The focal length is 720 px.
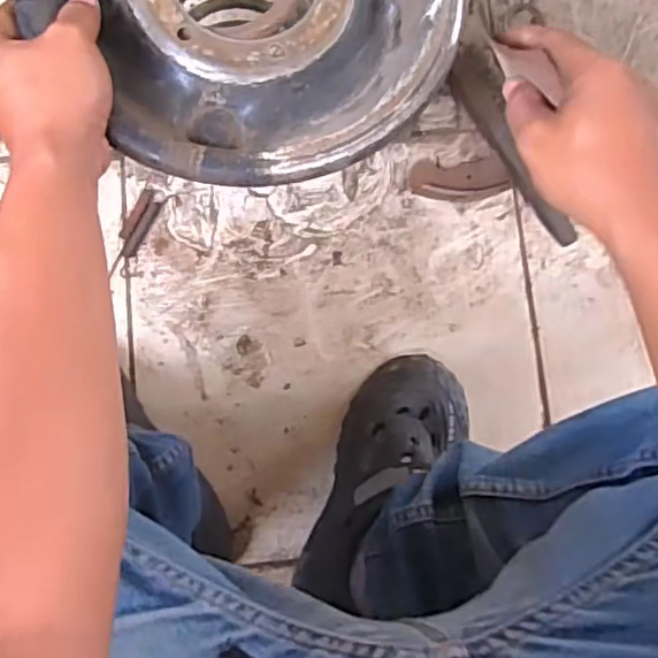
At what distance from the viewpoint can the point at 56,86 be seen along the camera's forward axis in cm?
34.0

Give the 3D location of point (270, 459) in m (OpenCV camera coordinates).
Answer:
(-0.060, 0.116, 0.721)

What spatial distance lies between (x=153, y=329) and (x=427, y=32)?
40.6cm

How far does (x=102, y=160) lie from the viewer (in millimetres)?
379

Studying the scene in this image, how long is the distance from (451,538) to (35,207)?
0.374 metres

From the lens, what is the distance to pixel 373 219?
0.736 metres

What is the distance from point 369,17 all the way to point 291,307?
343 mm

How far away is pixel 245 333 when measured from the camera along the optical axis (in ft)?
2.350

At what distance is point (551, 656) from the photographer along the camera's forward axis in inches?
15.43

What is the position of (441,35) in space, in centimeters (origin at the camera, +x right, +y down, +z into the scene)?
(6.8, -18.2, 42.1)

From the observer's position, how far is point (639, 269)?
1.142 ft

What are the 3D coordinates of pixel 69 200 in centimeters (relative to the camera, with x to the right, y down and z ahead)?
(-12.6, -6.4, 33.3)

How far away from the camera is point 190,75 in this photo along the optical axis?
1.336 ft

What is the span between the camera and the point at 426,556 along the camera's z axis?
0.552 m

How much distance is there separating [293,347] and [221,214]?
0.496ft

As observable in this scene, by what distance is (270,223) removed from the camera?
0.721m
